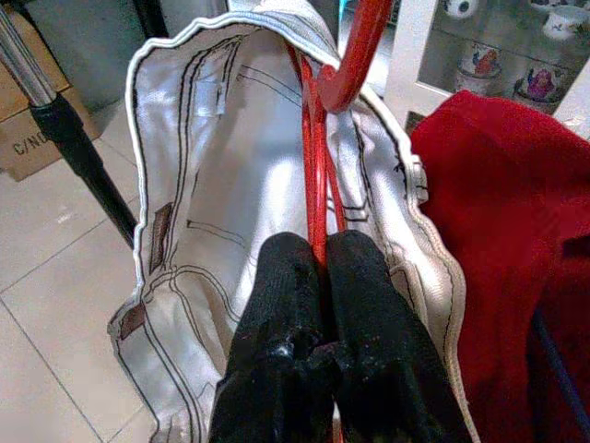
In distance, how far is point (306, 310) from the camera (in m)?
0.07

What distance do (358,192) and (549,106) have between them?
74.4 centimetres

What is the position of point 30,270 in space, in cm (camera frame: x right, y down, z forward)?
(-74.3, 14.3, 103.0)

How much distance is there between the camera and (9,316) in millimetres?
959

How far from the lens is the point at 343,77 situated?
0.07 m

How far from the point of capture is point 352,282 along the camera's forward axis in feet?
0.24

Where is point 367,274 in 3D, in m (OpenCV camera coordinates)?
(0.014, 0.011, 0.073)

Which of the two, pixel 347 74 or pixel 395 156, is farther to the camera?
pixel 395 156

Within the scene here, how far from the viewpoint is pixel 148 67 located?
0.14 metres

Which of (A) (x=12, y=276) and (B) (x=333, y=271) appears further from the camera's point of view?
(A) (x=12, y=276)

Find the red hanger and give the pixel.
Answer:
(315, 198)

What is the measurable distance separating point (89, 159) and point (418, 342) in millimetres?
365

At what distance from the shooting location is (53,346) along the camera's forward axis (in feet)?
2.97

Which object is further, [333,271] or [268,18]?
[268,18]

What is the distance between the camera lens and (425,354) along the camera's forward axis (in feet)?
0.20

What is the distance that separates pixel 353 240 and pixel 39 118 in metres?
0.33

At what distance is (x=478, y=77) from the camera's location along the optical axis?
29.96 inches

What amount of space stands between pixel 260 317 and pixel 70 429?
3.208 ft
